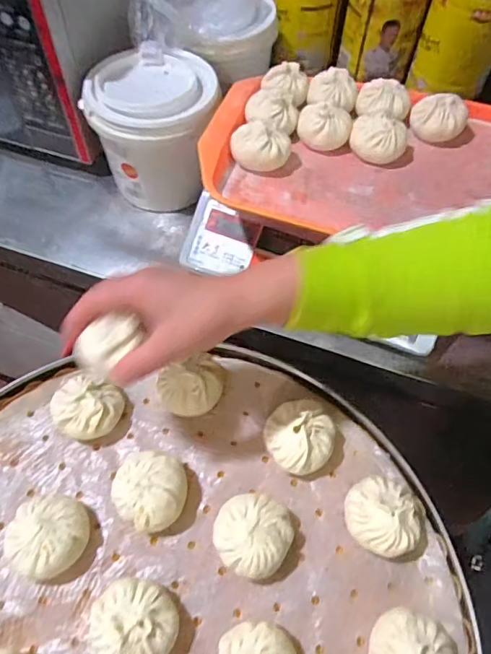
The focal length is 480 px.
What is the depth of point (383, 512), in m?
0.41
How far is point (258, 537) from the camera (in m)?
0.40
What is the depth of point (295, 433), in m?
0.44
